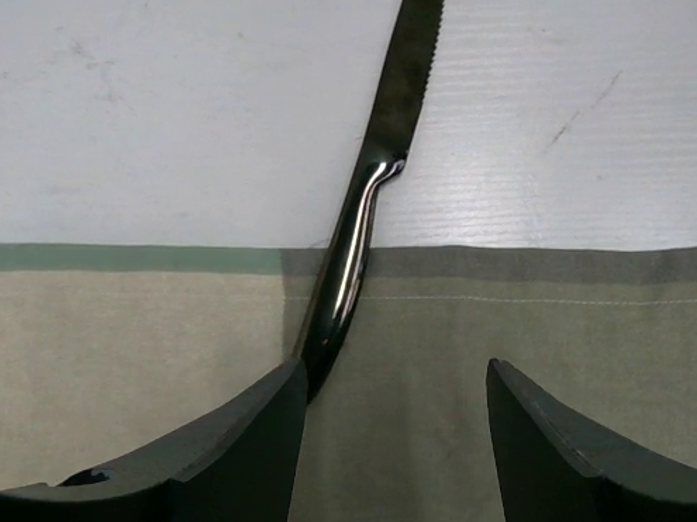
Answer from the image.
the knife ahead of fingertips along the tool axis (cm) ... 12.8
